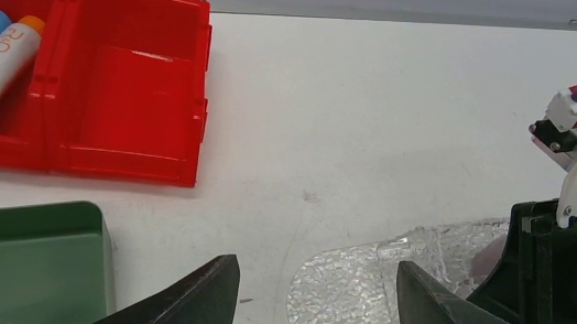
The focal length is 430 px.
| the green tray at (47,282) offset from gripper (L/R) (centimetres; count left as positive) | +22.8 |
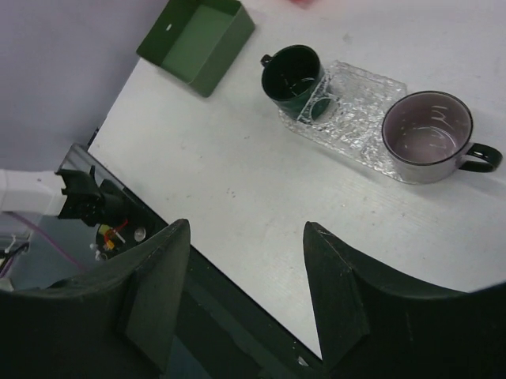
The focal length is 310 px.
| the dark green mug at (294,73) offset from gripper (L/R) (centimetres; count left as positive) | -7.1 |
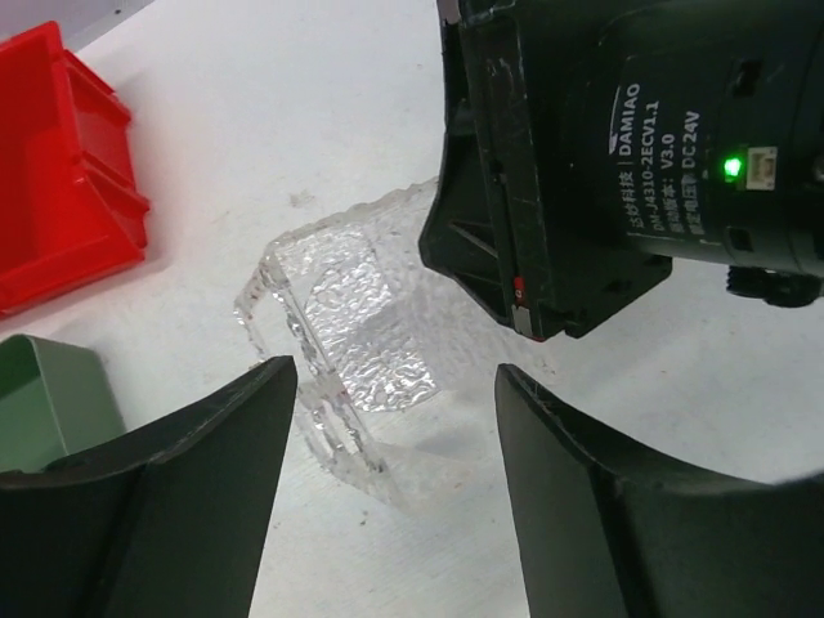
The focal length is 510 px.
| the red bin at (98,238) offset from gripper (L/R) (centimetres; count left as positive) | +21.9 |
